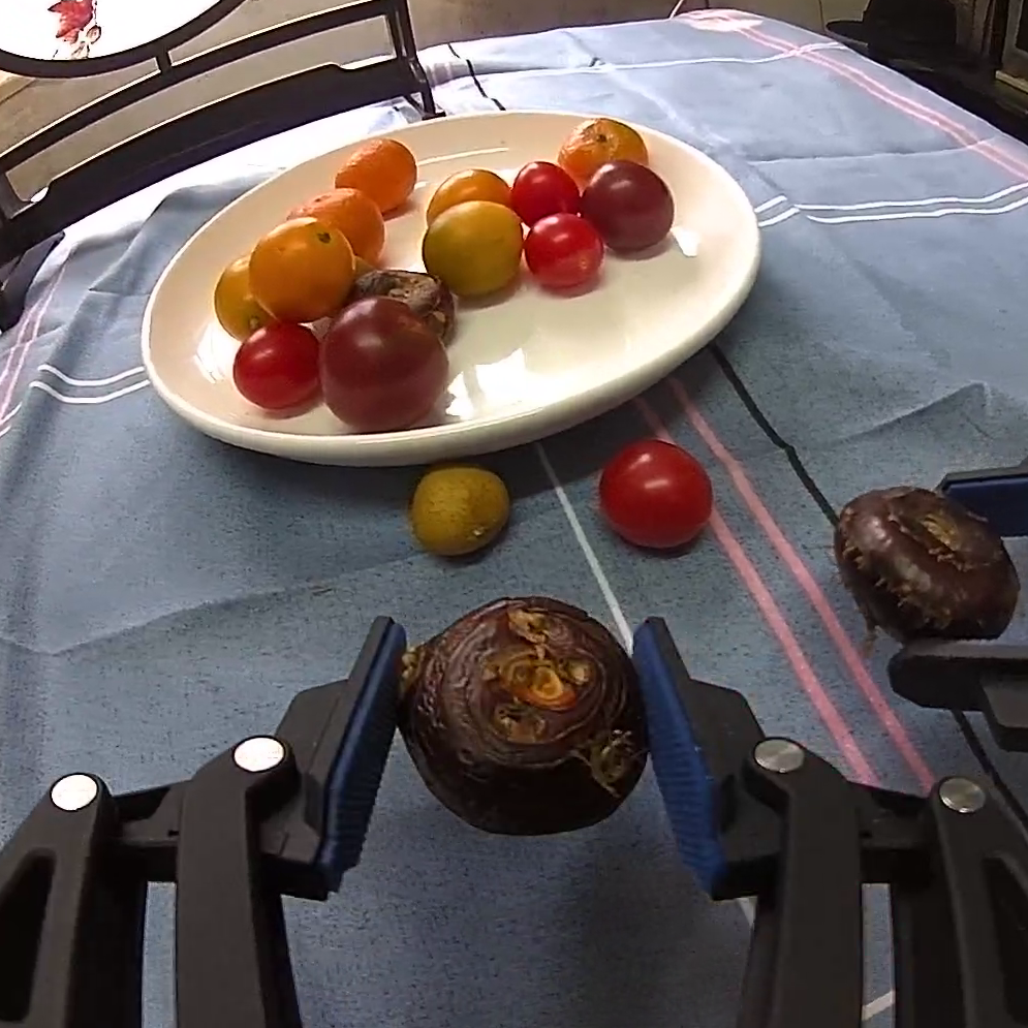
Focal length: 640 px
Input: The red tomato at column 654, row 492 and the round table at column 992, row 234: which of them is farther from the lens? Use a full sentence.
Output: Looking at the red tomato at column 654, row 492 and the round table at column 992, row 234, the one further back is the round table.
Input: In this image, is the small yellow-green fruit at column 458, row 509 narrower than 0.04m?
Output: yes
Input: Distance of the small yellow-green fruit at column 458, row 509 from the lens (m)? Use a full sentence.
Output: Looking through the camera, the small yellow-green fruit at column 458, row 509 is about 0.163m away.
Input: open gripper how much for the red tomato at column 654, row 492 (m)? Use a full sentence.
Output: The estimated width of the red tomato at column 654, row 492 is 0.030m.
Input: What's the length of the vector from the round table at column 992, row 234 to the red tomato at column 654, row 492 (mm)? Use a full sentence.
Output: Going straight from the round table at column 992, row 234 to the red tomato at column 654, row 492 covers 288mm.
